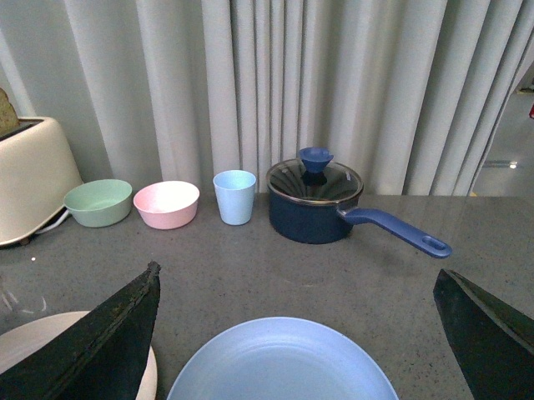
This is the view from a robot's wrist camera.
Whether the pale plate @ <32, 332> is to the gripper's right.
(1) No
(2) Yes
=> (1) No
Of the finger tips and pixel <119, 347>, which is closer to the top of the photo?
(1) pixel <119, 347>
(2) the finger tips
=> (2) the finger tips
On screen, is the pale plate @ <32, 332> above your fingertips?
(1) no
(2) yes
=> (1) no
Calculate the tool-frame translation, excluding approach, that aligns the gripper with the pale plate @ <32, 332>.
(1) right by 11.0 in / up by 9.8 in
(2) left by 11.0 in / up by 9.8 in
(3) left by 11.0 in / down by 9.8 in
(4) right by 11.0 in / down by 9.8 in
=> (3) left by 11.0 in / down by 9.8 in
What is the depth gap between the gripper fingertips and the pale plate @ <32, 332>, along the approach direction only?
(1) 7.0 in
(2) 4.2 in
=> (1) 7.0 in
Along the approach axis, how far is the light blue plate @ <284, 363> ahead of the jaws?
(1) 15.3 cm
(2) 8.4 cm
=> (1) 15.3 cm
